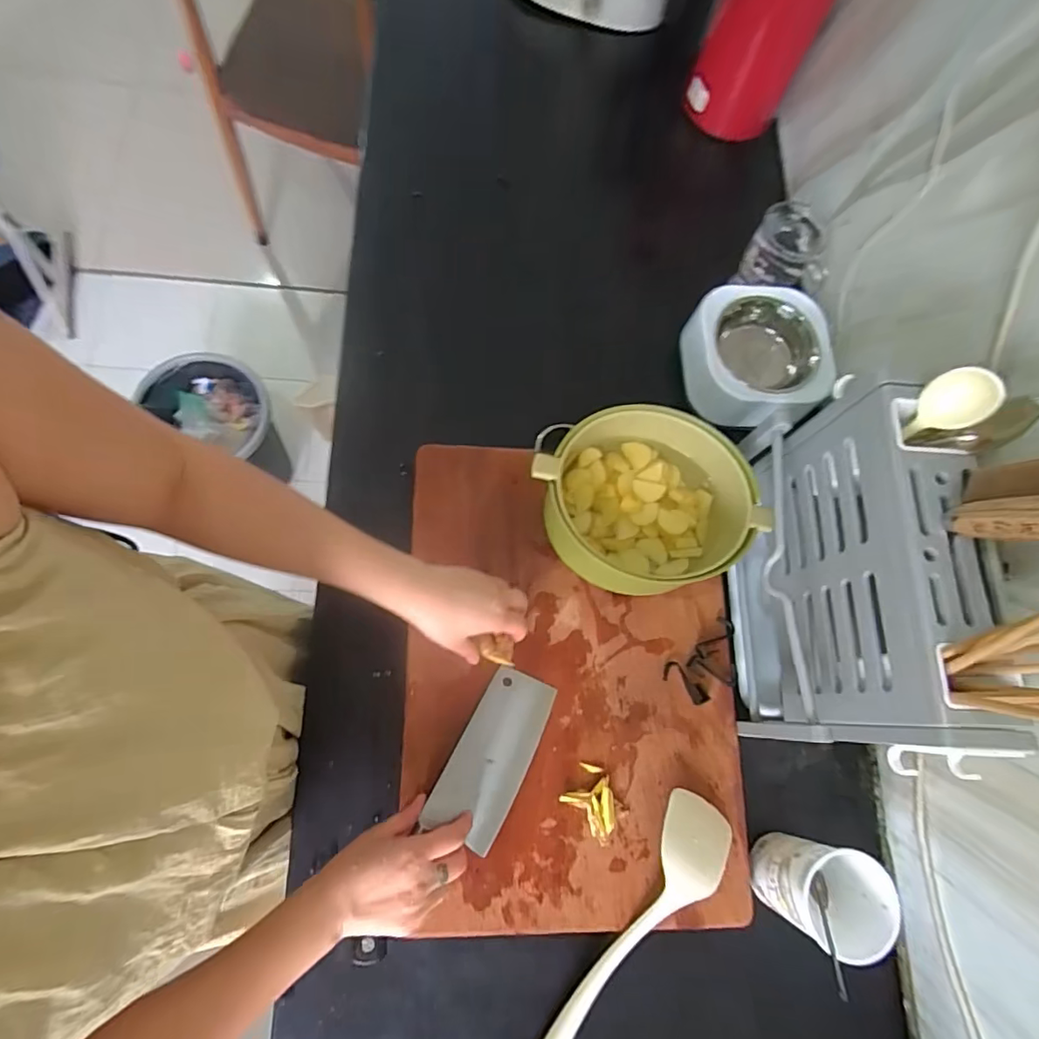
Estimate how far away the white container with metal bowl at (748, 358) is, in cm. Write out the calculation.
Endpoints: (679, 355), (834, 355)
Actual size: about 18.5 cm
Size in the image = 834 - 679 = 155 px
Focal length: about 530 px
Distance from the camera = focal length * actual size / size in the image = 530 * 18.5 / 155 = 63.3 cm
